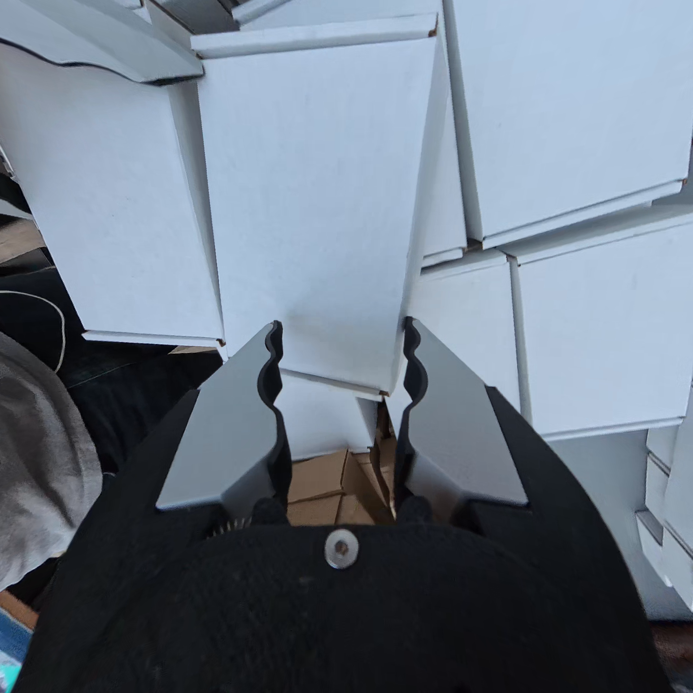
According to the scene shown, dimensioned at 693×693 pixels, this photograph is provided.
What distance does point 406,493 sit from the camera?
0.220m

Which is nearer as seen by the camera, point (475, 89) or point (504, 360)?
point (475, 89)

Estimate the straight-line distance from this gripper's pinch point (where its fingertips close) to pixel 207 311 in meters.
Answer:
0.082

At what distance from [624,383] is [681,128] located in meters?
0.156

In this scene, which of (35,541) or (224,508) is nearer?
(224,508)

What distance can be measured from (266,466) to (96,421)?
445mm

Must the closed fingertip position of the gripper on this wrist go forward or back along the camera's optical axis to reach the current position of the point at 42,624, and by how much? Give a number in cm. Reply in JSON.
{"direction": "back", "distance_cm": 10.8}

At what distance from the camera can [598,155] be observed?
160 millimetres

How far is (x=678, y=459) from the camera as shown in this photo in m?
0.343

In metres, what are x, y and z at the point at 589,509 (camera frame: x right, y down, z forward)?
(0.050, 0.033, 0.060)

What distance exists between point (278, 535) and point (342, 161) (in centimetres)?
13.5

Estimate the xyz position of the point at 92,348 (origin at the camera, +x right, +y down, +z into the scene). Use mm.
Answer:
(-354, 3, 406)

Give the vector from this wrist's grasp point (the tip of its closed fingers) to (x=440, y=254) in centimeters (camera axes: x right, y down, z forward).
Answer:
(6.4, -4.8, 3.9)

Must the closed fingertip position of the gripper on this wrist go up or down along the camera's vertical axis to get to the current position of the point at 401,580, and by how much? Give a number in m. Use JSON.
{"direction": "down", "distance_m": 0.051}

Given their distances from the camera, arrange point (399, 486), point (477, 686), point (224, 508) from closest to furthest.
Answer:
point (477, 686)
point (224, 508)
point (399, 486)

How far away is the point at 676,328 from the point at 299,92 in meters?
0.265

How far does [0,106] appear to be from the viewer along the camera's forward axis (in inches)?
5.52

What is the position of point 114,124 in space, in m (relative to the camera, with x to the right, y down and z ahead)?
(-0.108, -0.103, 0.135)

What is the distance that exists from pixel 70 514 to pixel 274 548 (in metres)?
0.460

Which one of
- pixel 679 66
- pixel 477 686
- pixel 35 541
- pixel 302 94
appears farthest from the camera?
pixel 35 541

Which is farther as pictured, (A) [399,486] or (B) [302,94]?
(A) [399,486]

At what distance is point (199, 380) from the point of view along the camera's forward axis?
533 millimetres

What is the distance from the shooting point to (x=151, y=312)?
177 millimetres

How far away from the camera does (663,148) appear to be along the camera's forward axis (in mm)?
155

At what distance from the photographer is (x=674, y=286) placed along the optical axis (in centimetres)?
18.2

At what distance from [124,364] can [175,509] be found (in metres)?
0.475

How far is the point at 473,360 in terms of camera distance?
222 mm
